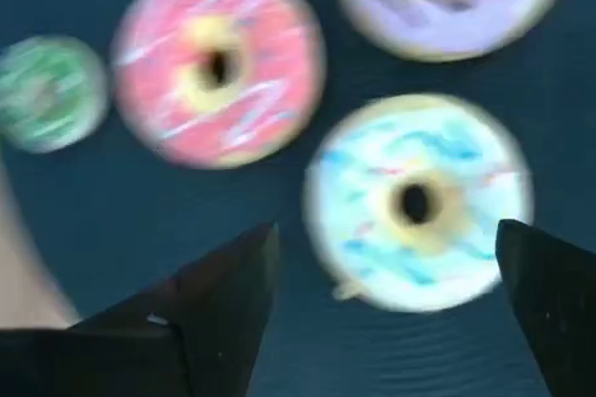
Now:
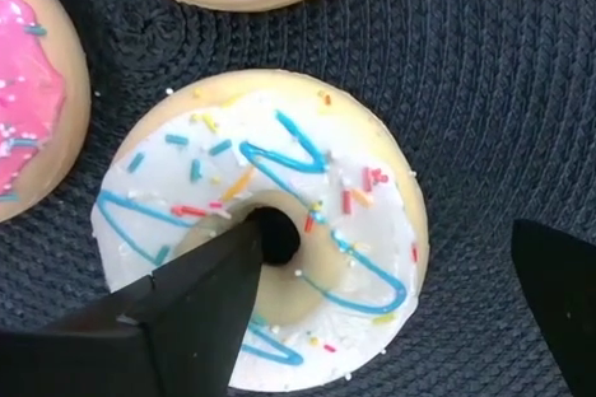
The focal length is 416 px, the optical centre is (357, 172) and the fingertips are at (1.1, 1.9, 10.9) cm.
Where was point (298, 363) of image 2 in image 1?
[431, 284]
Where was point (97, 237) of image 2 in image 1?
[311, 179]
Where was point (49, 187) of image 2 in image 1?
[284, 146]
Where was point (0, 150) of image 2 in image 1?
[276, 116]
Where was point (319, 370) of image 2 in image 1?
[444, 293]
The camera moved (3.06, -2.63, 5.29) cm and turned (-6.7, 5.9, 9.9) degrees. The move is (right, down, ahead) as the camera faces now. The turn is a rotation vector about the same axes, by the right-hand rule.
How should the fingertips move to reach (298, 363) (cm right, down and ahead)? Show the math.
Same point in image 1: (431, 284)
Lens distortion: small
Without the rotation = (431, 284) rotated by (6.7, -5.9, -9.9) degrees = (400, 222)
Parallax in y = 222 − 363 = -141 px
Pixels from centre = 222 − 172 = 50 px
Depth = (focal length × move down − pixels from centre × move ahead) / parallax = (416 × (-2.63) − 50 × 5.29) / (-141) = (-1094.08 − 264.5) / (-141) = -1358.58 / (-141) = 9.6 cm
Right of the camera = (x − centre x) × depth / focal length = (298 − 357) × 9.6 / 416 = -1.4 cm
Down from the camera = (y − centre y) × depth / focal length = (363 − 172) × 9.6 / 416 = 4.4 cm
Offset = (right, down, depth) − fingertips = (-1.4, 4.4, 9.6) − (1.1, 1.9, 10.9) = (-2.5, 2.5, -1.3) cm
Would the fingertips close on that exact spot? no
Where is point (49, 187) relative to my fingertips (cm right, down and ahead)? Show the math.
Same point in image 1: (284, 146)
Lens distortion: small
Without the rotation = (284, 146) rotated by (6.7, -5.9, -9.9) degrees = (230, 113)
Parallax in x = 230 − 49 = 181 px
Pixels from centre = 230 − 357 = -127 px
Depth = (focal length × move right − pixels from centre × move ahead) / parallax = (416 × 3.06 − (-127) × 5.29) / 181 = (1272.96 − (-671.83)) / 181 = 1944.79 / 181 = 10.7 cm
Right of the camera = (x − centre x) × depth / focal length = (49 − 357) × 10.7 / 416 = -7.9 cm
Down from the camera = (y − centre y) × depth / focal length = (187 − 172) × 10.7 / 416 = 0.4 cm
Offset = (right, down, depth) − fingertips = (-7.9, 0.4, 10.7) − (1.1, 1.9, 10.9) = (-9.0, -1.5, -0.2) cm
Would the fingertips close on that exact spot? no
